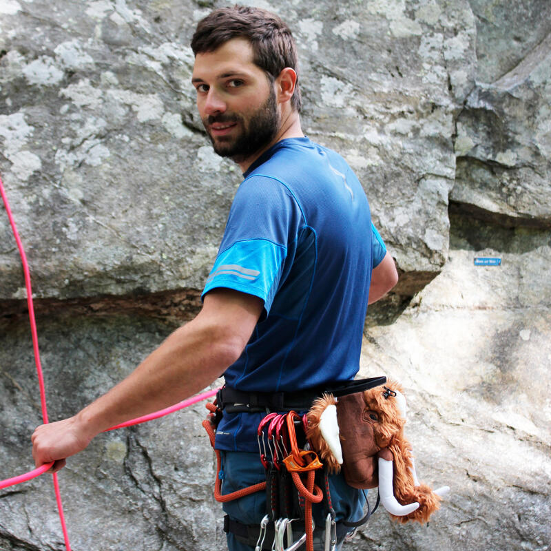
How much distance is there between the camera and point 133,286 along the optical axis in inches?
103

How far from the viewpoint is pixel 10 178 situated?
246cm

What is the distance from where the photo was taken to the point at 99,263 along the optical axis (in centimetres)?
253

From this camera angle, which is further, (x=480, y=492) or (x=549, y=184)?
(x=549, y=184)

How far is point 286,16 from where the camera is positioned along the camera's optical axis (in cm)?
296

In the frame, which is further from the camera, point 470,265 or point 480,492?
point 470,265

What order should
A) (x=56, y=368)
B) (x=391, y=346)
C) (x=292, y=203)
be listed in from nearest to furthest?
(x=292, y=203) → (x=56, y=368) → (x=391, y=346)

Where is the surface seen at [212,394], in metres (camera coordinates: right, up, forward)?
(-0.26, -0.49, 2.34)

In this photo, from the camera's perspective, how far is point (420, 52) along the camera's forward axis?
312cm

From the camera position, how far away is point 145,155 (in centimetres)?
265

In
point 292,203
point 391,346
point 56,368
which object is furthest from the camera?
point 391,346

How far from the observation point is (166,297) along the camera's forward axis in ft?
9.05

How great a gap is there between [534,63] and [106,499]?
335 cm

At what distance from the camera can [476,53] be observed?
3533 mm

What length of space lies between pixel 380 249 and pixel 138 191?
1287mm

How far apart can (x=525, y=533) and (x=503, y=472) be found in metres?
0.27

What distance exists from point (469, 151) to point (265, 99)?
2.18 meters

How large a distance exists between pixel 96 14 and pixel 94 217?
98 centimetres

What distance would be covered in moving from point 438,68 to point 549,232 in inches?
48.6

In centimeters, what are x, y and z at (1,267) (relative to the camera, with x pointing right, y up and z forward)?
(-117, 3, 242)

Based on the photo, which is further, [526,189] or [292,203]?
[526,189]

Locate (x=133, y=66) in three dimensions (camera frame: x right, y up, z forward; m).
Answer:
(-0.67, 0.99, 2.68)

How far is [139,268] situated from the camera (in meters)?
2.60
